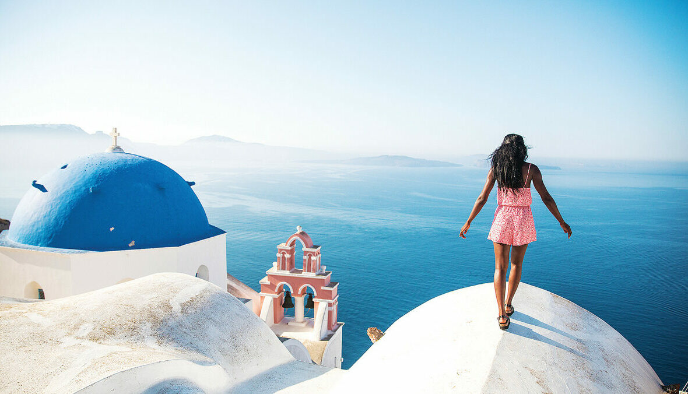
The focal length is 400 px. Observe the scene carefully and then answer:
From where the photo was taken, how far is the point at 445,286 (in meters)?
34.5

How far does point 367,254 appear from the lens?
4238cm

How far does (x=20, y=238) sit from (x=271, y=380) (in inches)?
289

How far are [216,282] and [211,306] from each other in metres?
5.70

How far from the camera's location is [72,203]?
884 cm

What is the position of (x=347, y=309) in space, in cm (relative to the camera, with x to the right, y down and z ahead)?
(22, 790, 2827)

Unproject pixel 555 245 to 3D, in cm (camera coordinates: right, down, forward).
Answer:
(2466, 567, 4700)

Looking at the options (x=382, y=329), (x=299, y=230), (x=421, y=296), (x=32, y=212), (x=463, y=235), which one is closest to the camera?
(x=463, y=235)

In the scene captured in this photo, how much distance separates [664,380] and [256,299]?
72.2 feet

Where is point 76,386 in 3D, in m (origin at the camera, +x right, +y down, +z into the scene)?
(-2.12, 1.50, 3.20)

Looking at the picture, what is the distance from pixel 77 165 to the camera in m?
9.50

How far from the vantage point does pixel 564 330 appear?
405 cm

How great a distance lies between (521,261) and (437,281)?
33310 mm

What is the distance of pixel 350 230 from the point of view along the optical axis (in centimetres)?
5347

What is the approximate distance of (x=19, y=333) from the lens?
159 inches

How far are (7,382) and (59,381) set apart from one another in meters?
0.41

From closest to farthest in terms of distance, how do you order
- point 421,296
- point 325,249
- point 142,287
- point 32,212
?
point 142,287
point 32,212
point 421,296
point 325,249

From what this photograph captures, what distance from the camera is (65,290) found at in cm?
855

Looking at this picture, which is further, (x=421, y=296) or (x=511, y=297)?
(x=421, y=296)

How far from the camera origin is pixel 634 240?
5069 cm

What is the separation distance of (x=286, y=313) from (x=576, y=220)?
52162mm

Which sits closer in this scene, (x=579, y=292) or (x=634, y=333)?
(x=634, y=333)
